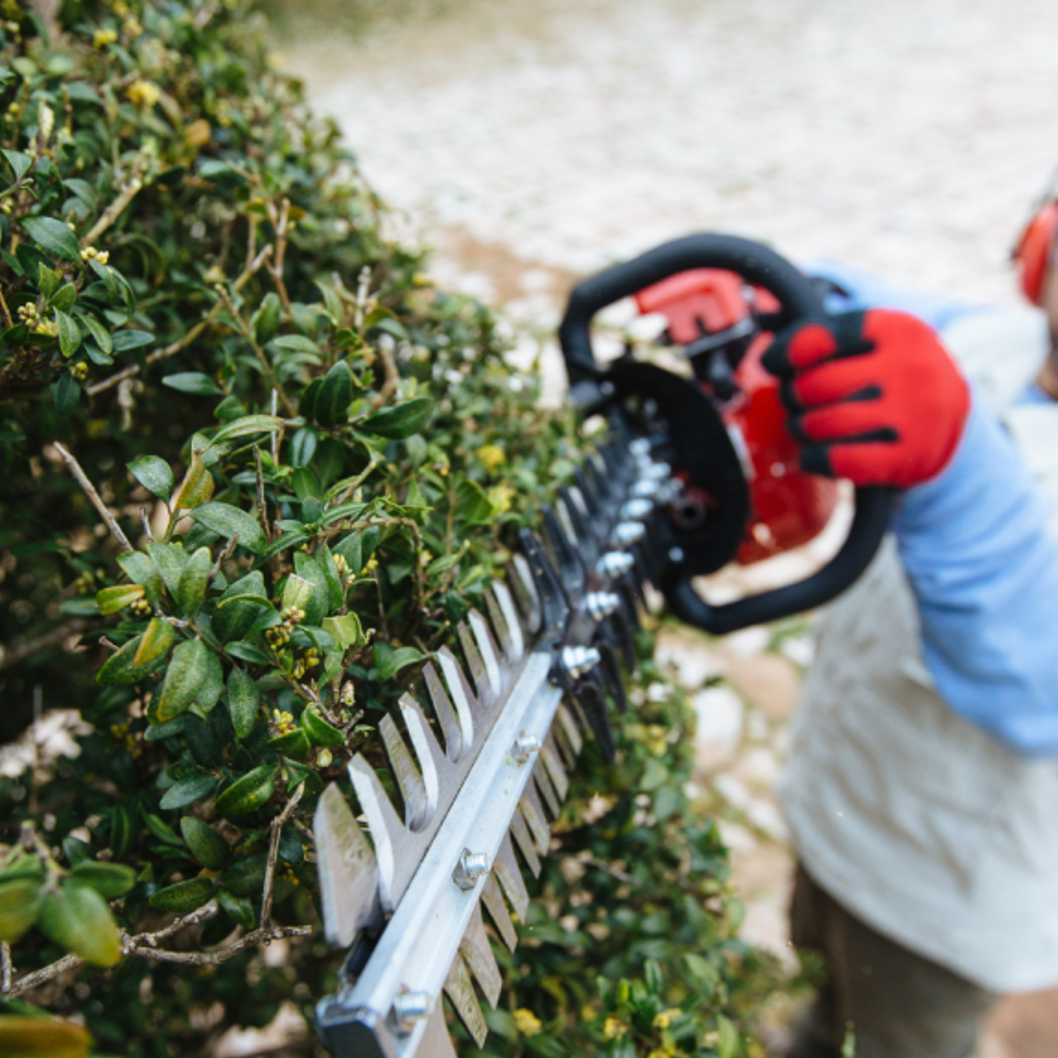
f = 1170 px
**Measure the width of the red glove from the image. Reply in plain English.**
The red glove has a width of 11 cm.

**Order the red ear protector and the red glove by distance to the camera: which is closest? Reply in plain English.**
Of the two, the red ear protector and the red glove, the one nearest the camera is the red glove.

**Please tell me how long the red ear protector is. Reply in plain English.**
The real-world length of the red ear protector comes to approximately 8 cm.

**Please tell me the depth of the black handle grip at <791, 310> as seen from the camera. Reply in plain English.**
The distance between the lens and the black handle grip at <791, 310> is 71 cm.

